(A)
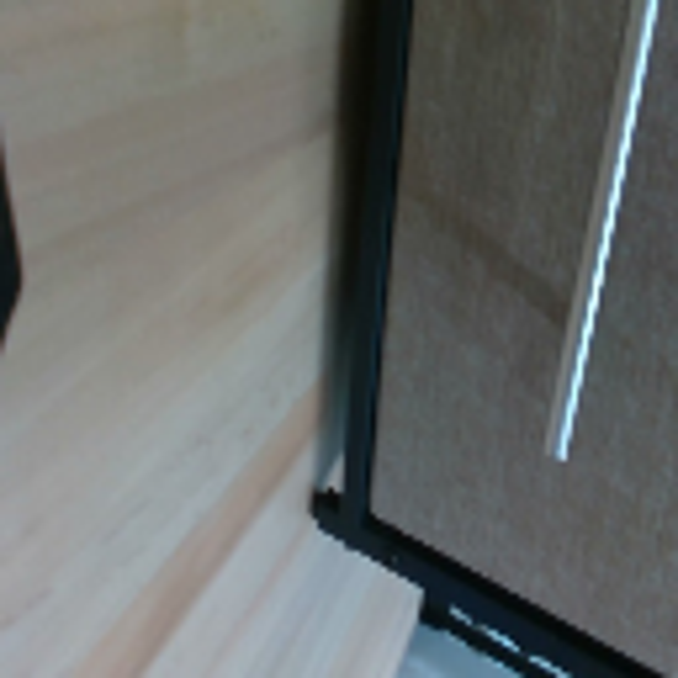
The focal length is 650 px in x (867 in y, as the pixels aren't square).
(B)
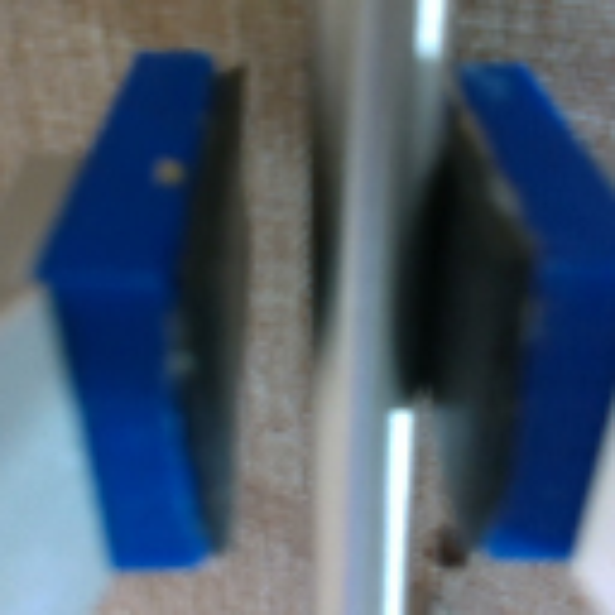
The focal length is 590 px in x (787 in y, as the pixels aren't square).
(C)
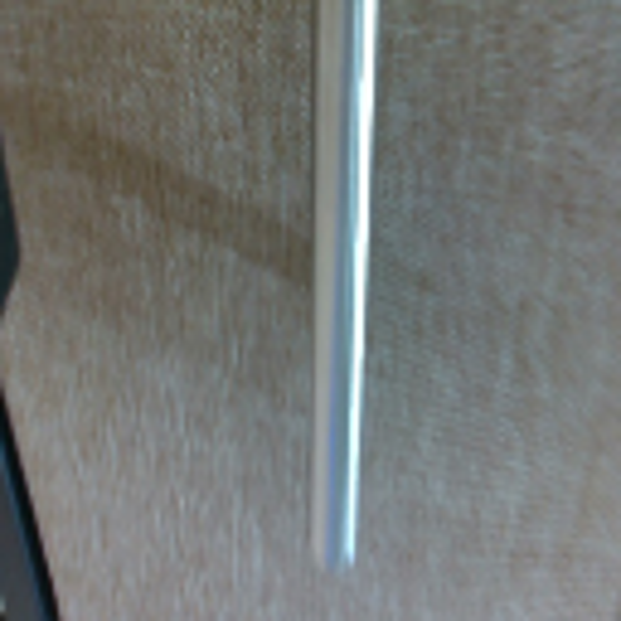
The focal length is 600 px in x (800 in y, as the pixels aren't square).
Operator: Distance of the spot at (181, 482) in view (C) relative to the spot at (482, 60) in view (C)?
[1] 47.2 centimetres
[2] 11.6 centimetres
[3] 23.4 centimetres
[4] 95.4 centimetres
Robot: 2
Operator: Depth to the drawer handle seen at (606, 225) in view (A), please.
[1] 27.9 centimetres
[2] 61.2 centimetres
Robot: 1
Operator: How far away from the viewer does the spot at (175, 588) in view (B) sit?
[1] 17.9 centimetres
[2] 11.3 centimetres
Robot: 2
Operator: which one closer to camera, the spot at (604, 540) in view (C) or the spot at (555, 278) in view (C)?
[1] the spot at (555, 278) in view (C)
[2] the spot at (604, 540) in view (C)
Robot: 1
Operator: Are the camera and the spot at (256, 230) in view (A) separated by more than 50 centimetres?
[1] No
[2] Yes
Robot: 1
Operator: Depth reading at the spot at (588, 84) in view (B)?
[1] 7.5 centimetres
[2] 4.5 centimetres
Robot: 1
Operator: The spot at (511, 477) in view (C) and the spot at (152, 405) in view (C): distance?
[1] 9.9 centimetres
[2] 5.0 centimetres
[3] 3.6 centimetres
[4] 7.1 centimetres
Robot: 1
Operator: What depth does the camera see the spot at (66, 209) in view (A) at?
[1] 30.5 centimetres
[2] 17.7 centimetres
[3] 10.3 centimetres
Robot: 2
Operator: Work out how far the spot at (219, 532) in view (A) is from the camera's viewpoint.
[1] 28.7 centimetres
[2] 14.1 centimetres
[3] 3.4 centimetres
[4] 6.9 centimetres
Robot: 1
